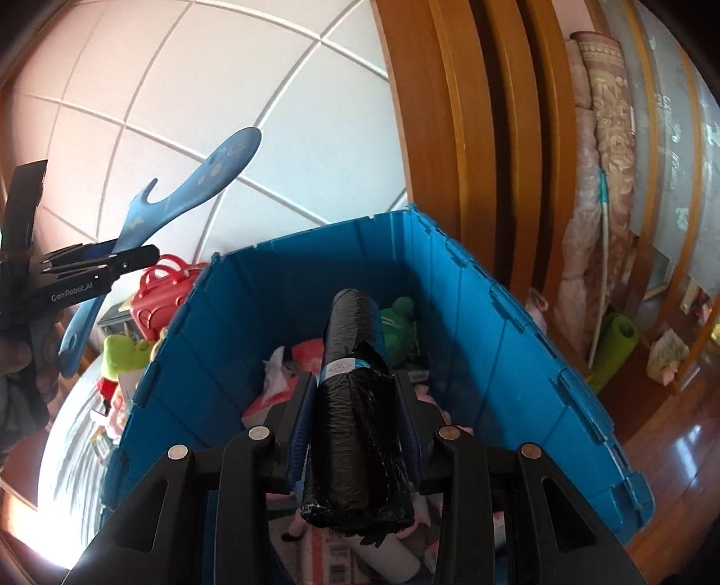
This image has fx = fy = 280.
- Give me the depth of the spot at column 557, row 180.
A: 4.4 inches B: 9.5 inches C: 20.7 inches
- C
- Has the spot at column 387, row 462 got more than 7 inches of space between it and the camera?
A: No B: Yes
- A
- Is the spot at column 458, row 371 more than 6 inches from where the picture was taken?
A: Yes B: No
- A
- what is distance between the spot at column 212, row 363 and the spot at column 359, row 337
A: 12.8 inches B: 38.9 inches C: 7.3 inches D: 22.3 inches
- A
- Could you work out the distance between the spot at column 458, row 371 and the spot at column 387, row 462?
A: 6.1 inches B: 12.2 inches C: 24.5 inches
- B
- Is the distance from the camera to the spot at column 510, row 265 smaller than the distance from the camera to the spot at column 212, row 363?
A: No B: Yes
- A
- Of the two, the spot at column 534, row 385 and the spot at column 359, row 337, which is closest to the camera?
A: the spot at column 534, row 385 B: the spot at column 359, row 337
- B
